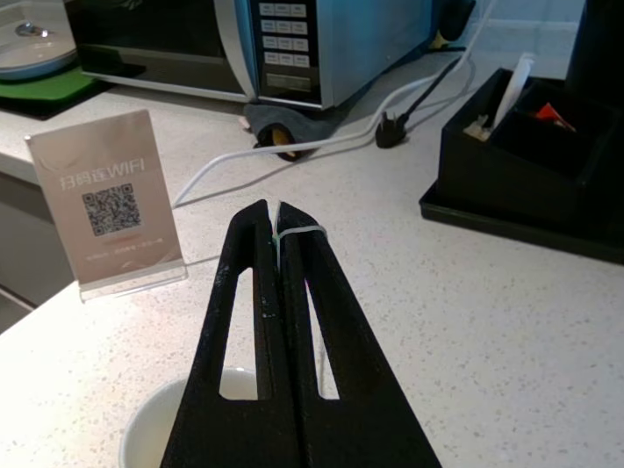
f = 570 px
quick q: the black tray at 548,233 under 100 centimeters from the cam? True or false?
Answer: True
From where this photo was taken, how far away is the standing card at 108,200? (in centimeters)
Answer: About 46.7 centimeters
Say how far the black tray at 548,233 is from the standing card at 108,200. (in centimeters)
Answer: About 37.5 centimeters
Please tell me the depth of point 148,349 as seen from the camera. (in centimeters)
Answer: About 44.2 centimeters
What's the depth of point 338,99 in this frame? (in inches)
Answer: About 29.2 inches
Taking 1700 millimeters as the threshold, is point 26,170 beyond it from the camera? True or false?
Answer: False
